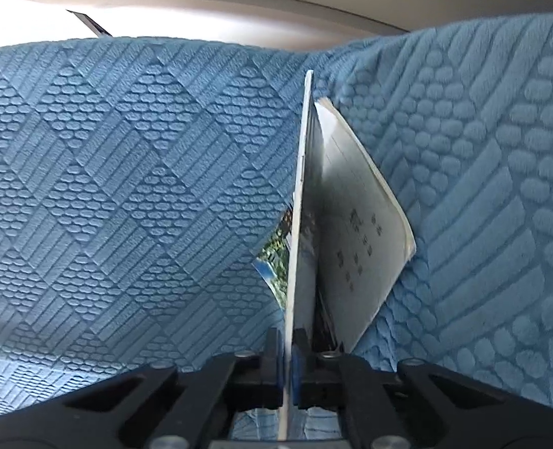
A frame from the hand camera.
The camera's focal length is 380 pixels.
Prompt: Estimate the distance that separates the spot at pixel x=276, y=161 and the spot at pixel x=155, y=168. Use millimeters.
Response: 109 mm.

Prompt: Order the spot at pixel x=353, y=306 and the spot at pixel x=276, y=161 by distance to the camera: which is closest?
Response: The spot at pixel x=353, y=306.

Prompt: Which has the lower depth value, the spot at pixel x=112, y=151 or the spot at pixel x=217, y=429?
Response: The spot at pixel x=217, y=429.

